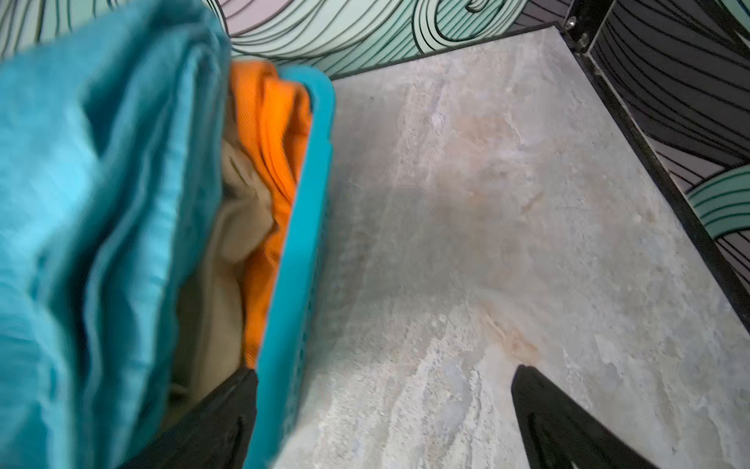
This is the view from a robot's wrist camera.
Which way is the turquoise basket at column 293, row 303 from the fingertips, left or right, and how far (inches)? Answer in JSON. Use signs: + is right.
=> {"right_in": -1.5}
Vertically, in the gripper's view, how far is the turquoise basket at column 293, row 303 from the jaws' center line (inches)? Answer in JSON. Positive means down.
=> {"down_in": -0.3}
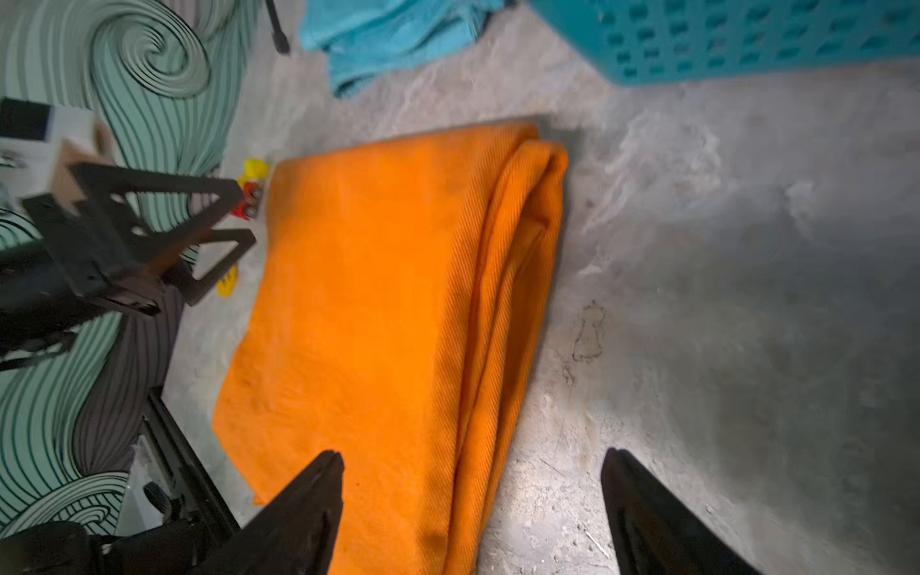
Which way is the turquoise basket at column 643, row 40 from the fingertips, left or right, and how far (inches)? Answer in JSON. Use signs: + is right.
=> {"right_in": 2.8}
Vertically, in the gripper's view, how far is the turquoise basket at column 643, row 40 from the jaws' center line (inches)? Answer in JSON. Use signs: + is down.
=> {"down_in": -4.4}
